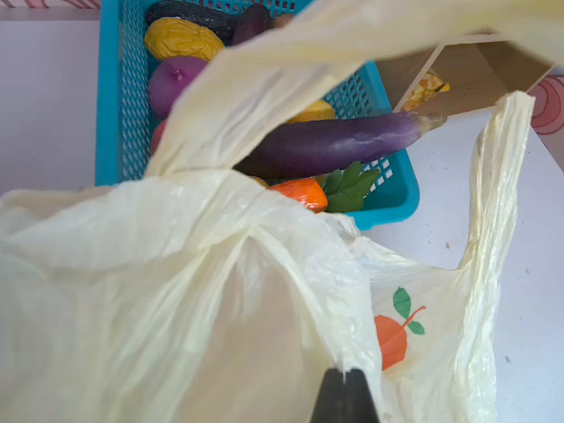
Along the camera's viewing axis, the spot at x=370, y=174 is 0.33 meters out.
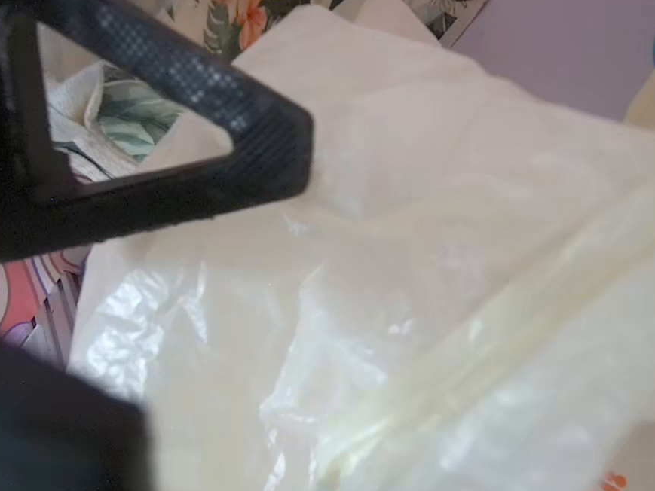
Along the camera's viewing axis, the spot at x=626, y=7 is 0.32 meters out.
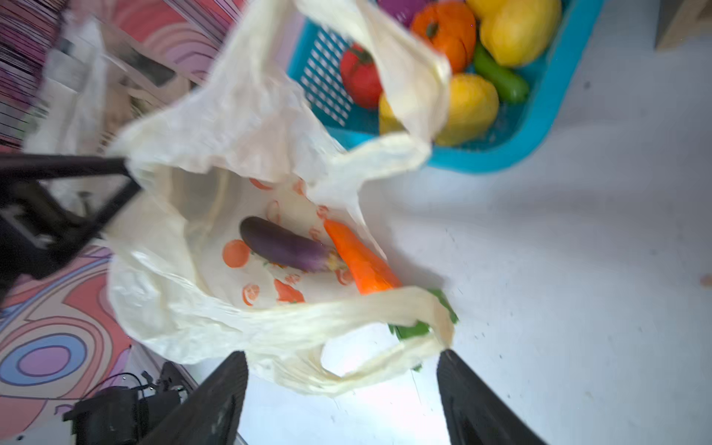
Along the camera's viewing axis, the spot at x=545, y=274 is 0.21 meters out.
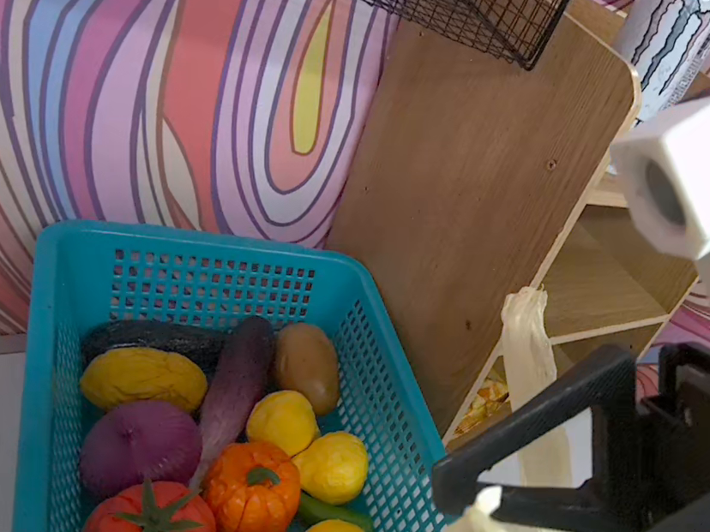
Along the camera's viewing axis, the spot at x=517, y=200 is 0.44 meters out.
